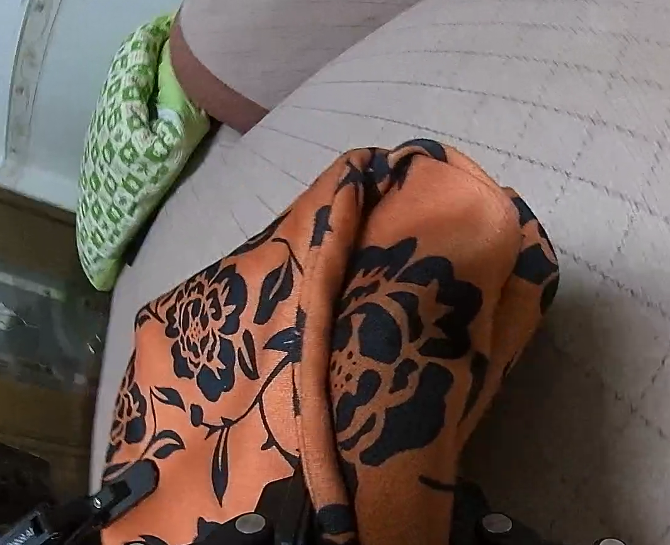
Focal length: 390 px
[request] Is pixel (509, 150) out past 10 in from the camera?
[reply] No
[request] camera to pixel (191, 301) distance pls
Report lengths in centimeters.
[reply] 18.3 cm
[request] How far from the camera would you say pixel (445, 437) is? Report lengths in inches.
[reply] 2.9 in
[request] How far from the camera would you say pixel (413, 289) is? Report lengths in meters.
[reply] 0.086 m
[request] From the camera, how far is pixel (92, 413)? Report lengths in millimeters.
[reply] 977 mm
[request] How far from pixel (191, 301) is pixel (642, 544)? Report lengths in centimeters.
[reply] 21.0 cm
